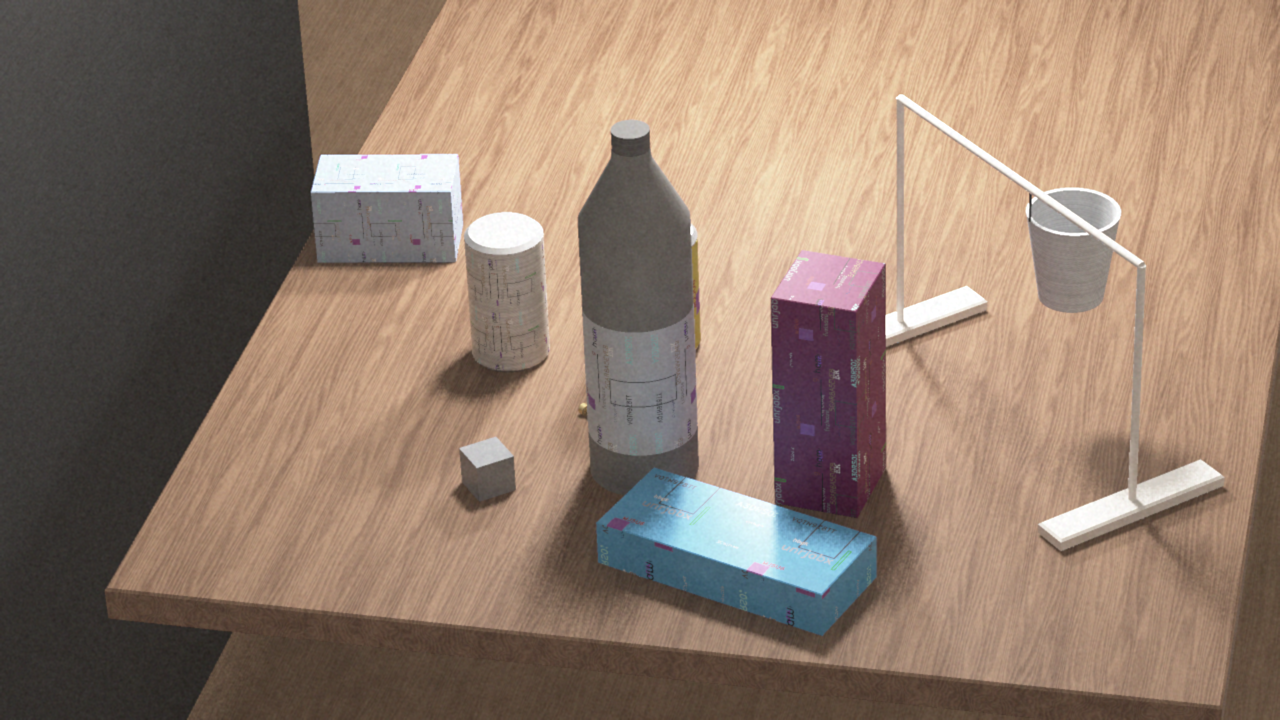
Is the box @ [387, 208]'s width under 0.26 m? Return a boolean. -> true
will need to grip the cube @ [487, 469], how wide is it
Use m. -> 0.04 m
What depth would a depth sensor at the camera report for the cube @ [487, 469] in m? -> 3.02 m
